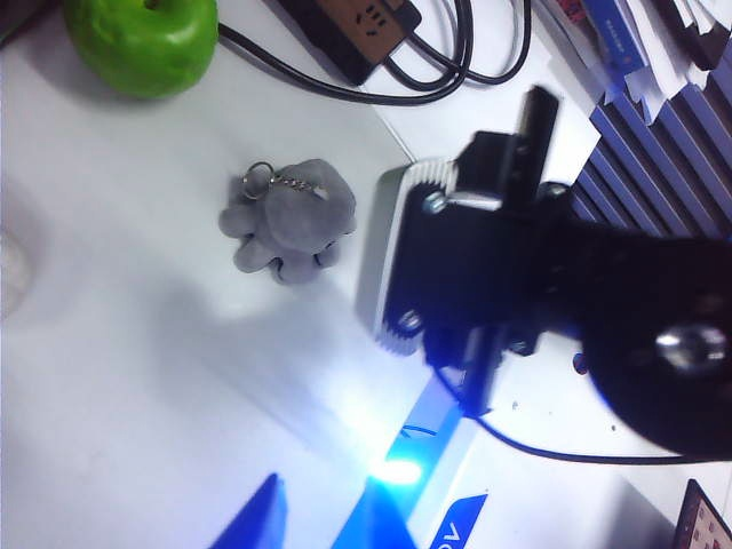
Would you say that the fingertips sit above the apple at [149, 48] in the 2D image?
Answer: no
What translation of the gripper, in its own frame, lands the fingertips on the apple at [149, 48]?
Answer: 112 millimetres to the left, then 51 millimetres up, then 233 millimetres forward
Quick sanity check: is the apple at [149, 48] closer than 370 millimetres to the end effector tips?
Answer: yes
